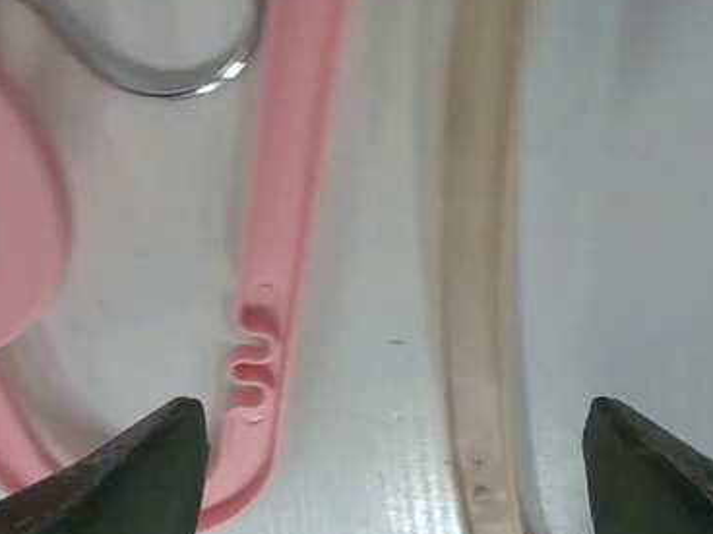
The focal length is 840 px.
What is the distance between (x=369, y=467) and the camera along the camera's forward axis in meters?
0.224

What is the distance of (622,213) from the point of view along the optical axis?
0.183 metres

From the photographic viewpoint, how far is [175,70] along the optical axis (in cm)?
18.7

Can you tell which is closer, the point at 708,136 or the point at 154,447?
the point at 154,447

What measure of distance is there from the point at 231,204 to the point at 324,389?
5.4 centimetres

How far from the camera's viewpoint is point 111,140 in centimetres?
19.7

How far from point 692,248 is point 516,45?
6.0 cm

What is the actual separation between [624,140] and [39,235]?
122 mm

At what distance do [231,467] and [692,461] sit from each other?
0.146m

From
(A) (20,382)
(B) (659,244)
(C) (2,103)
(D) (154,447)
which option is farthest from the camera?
(A) (20,382)

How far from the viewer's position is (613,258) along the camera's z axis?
18.7cm

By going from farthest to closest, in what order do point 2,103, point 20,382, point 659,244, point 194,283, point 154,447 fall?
point 20,382
point 194,283
point 659,244
point 2,103
point 154,447

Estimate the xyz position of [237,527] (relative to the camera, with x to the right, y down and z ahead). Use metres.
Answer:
(-0.034, 0.076, 0.241)

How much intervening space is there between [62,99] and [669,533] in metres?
0.158

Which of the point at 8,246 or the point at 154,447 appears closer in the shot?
the point at 154,447

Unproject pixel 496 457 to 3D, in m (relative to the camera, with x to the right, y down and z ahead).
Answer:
(0.037, 0.050, 0.216)

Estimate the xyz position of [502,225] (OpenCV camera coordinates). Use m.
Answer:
(0.033, -0.009, 0.189)

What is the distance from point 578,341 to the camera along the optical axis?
198 mm

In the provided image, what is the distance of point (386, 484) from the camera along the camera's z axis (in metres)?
0.226

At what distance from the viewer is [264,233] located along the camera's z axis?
7.70 inches

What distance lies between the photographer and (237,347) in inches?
8.30

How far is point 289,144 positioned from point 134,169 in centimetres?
4.0
